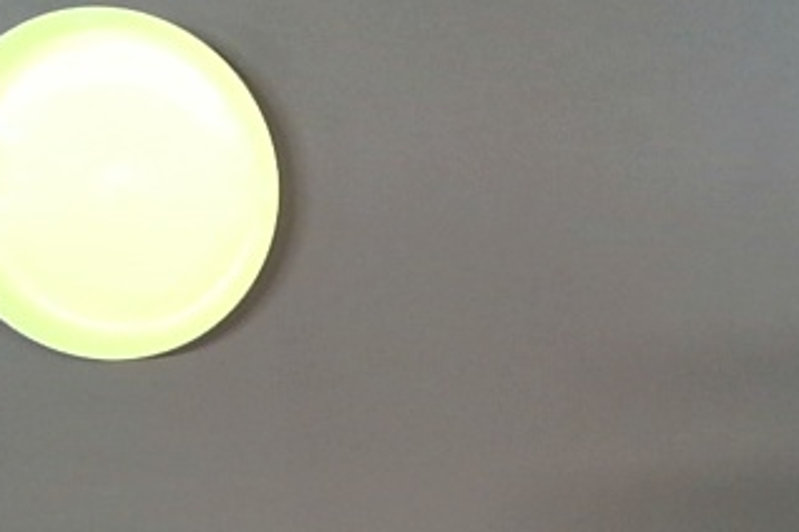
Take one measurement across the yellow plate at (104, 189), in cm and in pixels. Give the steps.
True size ~ 18.4 cm
Edges: (105, 8), (105, 357)
Size in the image = 357 - 8 = 349 px
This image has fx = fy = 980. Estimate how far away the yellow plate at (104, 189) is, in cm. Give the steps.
Distance = focal length * true size / size in the image = 980 * 18.4 / 349 = 51.7 cm
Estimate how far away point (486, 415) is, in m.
0.546
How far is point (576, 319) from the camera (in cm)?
53.7
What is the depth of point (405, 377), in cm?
54.3
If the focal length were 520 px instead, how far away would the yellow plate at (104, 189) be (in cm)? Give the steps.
Distance = focal length * true size / size in the image = 520 * 18.4 / 349 = 27.4 cm
